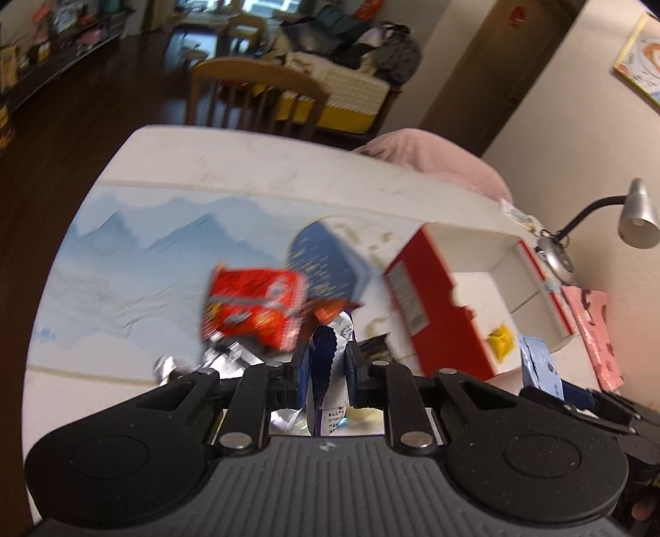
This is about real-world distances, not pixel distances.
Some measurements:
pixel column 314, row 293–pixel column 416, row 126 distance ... 226.0 cm
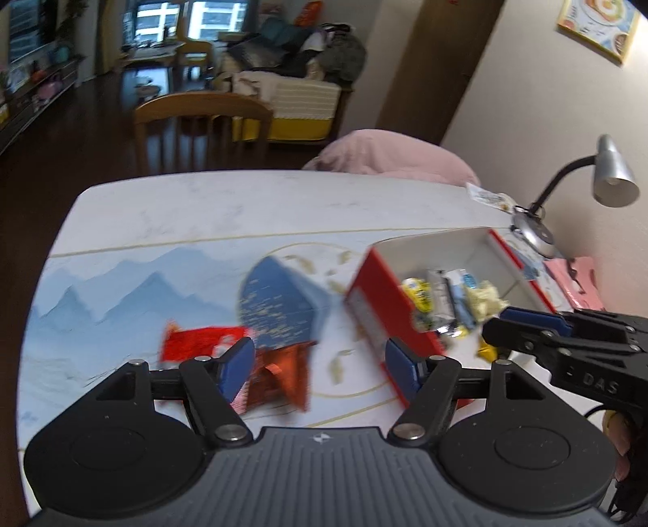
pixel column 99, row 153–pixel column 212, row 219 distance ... 206.7 cm
